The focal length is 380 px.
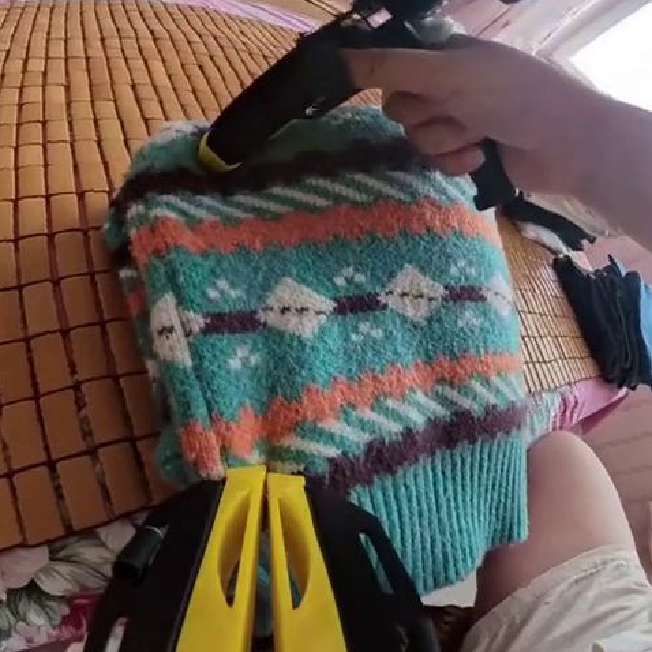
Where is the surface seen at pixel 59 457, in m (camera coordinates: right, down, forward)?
(-0.154, 0.065, 0.179)

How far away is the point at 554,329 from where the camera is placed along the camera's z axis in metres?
0.69

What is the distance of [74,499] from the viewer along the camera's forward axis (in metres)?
0.17

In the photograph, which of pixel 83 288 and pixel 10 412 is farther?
pixel 83 288

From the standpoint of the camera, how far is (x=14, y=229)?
0.761 feet

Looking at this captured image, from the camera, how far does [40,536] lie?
15.0 centimetres

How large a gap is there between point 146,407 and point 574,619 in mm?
406

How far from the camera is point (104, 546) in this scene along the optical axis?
0.568 feet

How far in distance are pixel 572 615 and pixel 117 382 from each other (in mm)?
430

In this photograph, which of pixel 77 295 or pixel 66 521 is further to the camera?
pixel 77 295

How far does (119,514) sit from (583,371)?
2.679ft

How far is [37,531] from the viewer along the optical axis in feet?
0.50

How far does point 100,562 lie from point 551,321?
2.588 ft

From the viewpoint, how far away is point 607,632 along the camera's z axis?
0.22m

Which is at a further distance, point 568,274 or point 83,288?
point 568,274

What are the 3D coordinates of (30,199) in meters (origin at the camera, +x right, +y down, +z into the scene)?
(-0.218, -0.120, 0.251)

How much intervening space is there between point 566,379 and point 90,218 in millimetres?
718

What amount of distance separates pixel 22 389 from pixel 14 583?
4.61 inches

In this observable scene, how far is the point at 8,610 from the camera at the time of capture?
129 mm

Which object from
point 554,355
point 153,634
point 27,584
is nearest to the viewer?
point 153,634

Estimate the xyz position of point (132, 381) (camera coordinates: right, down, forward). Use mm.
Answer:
(-122, 29, 226)

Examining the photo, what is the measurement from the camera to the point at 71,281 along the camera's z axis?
9.40 inches

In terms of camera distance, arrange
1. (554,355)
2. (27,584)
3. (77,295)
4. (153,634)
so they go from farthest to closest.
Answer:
1. (554,355)
2. (77,295)
3. (27,584)
4. (153,634)
